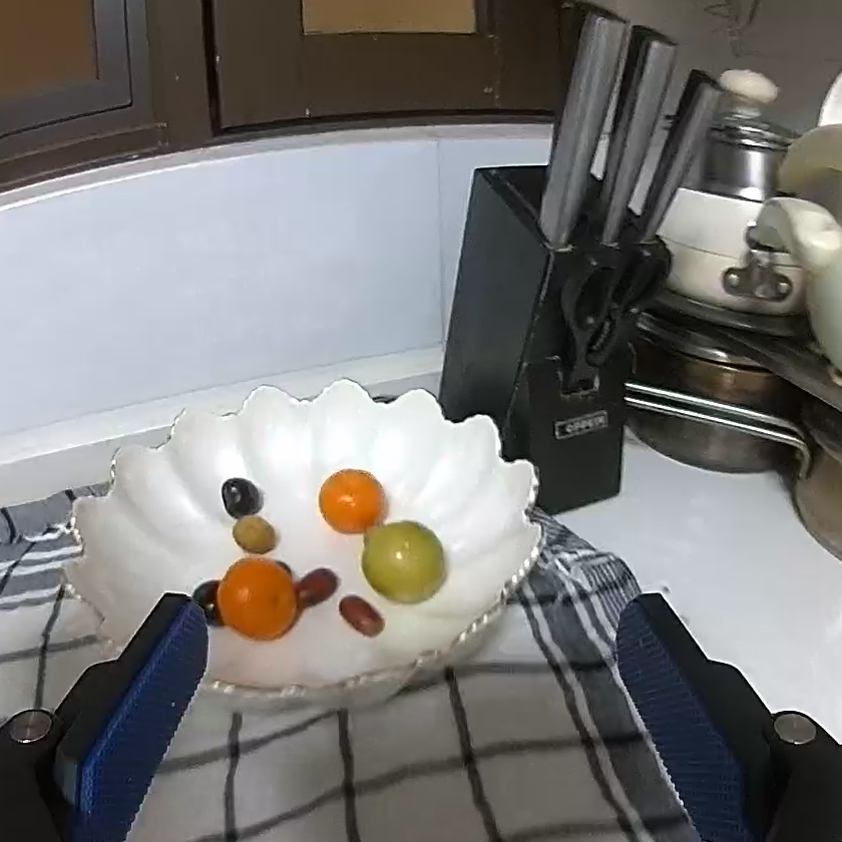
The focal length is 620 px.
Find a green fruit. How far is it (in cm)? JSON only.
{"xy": [401, 561], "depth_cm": 34.2}
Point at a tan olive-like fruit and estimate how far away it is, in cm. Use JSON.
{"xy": [256, 534], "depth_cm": 39.4}
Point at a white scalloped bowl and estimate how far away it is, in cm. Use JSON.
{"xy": [424, 439], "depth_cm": 44.7}
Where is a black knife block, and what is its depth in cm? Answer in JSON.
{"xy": [524, 339], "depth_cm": 37.2}
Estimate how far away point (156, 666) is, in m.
0.088
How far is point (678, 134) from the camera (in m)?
0.286
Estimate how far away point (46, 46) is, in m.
0.433
